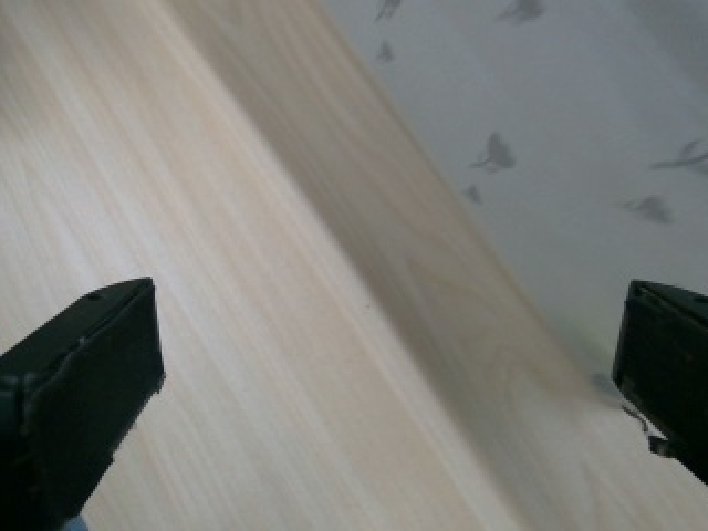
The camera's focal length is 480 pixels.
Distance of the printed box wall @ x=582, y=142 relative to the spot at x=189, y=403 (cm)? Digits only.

24.4

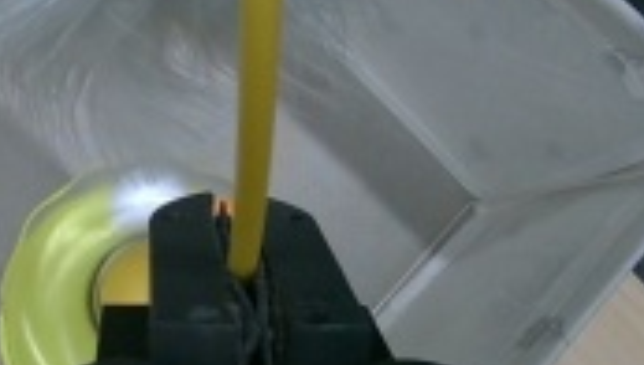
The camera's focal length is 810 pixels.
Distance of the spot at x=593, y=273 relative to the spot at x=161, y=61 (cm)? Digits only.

27.6

